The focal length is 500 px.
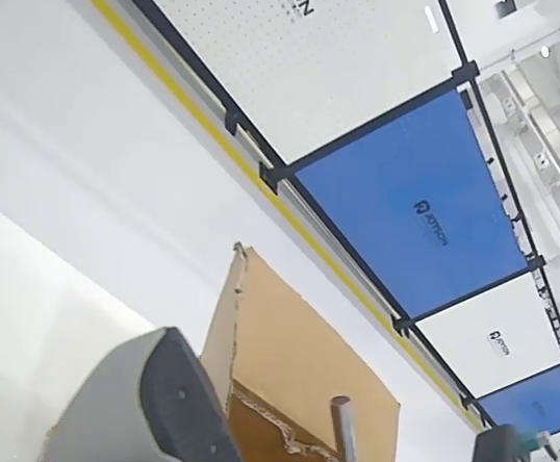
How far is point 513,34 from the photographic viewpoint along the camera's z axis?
8.40 meters

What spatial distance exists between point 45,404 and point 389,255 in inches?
106.92

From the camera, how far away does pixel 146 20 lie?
238.4 centimetres

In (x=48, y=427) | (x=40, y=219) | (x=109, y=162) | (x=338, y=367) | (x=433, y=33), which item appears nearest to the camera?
(x=48, y=427)

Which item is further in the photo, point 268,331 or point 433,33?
point 433,33

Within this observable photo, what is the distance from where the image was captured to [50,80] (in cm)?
170.5

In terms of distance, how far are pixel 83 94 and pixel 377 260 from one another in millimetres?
1796

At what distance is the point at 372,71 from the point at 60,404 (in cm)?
217.6

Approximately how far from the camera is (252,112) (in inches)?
99.30

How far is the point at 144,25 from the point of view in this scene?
2.37 meters

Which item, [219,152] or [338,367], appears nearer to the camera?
[338,367]

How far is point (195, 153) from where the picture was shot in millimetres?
2216

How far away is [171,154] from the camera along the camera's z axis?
2055 mm

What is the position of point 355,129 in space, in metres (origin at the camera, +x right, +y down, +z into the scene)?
(0.367, -0.490, 2.555)

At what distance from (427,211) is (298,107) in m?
0.91

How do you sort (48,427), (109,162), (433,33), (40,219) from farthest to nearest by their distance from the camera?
(433,33)
(109,162)
(40,219)
(48,427)

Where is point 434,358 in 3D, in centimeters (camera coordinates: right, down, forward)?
(116.3, 96.3, 367.5)

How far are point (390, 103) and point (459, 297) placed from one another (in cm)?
146.6

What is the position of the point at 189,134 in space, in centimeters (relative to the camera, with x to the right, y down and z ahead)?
(-33.5, -36.6, 226.6)

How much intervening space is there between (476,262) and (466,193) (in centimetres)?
55.3

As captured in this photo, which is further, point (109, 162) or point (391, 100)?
point (391, 100)

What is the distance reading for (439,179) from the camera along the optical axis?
2708mm

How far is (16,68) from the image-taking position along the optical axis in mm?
1614
